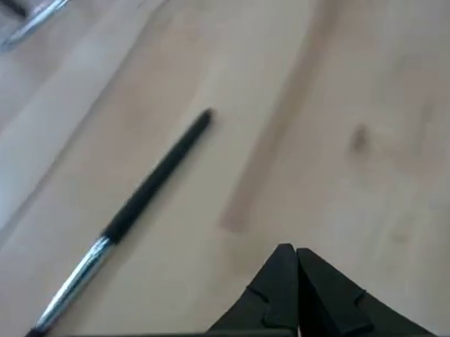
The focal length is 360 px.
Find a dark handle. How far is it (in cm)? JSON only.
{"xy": [116, 230], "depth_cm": 15.6}
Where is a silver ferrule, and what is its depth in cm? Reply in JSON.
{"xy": [84, 271], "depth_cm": 14.9}
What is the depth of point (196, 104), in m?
0.191
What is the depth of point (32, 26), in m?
0.220
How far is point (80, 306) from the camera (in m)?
0.145
